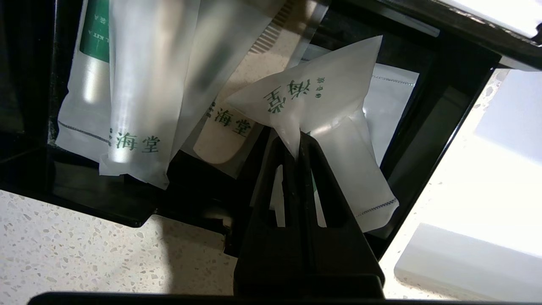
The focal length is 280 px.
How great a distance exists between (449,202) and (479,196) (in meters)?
0.039

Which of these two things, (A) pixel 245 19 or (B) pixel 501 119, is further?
(B) pixel 501 119

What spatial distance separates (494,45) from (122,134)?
0.515 ft

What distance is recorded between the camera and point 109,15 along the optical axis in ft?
0.399

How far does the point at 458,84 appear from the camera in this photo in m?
0.127

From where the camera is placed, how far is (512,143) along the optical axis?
32.8cm

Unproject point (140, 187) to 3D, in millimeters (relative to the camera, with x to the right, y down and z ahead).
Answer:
(-75, 17, 156)

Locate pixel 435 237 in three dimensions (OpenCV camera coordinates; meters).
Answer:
(0.188, 0.090, 0.311)

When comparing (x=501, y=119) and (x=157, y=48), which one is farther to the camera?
(x=501, y=119)

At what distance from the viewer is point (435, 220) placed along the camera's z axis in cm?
34.1

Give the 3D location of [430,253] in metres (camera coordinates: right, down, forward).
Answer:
(0.157, 0.094, 0.269)

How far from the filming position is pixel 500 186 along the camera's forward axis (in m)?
0.340

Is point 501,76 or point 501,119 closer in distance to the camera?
point 501,76

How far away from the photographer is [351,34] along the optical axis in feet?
0.450

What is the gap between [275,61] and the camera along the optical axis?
0.141m

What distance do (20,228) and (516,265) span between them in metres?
0.492

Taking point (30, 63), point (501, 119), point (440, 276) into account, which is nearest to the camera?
point (30, 63)

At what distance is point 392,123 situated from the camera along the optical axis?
6.12 inches

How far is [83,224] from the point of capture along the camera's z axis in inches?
7.68

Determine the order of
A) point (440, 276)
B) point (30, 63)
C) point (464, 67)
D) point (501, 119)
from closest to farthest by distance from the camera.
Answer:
point (464, 67), point (30, 63), point (440, 276), point (501, 119)

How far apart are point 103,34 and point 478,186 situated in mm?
407

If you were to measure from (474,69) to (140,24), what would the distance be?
149mm

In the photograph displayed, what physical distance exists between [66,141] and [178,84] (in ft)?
0.250
